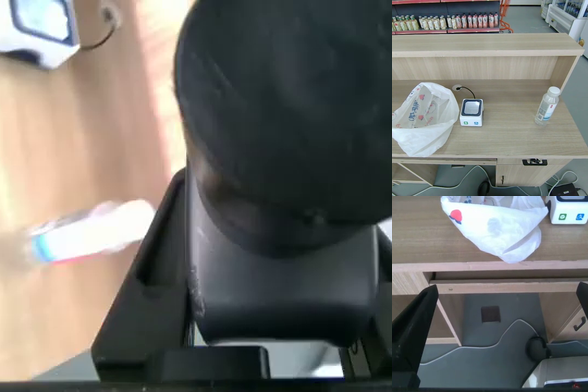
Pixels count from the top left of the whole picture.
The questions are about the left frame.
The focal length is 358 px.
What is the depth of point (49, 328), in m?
0.475
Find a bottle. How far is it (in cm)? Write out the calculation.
Position in the image: (87, 234)
Endpoints: (89, 210), (97, 254)
Size in the image = √((97 - 89)² + (254 - 210)²) = 45 px
Real size ≈ 4.7 cm
Depth = focal length · real size / size in the image = 358 · 4.7 / 45 = 37.4 cm
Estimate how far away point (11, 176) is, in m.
0.475
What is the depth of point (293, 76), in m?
0.046
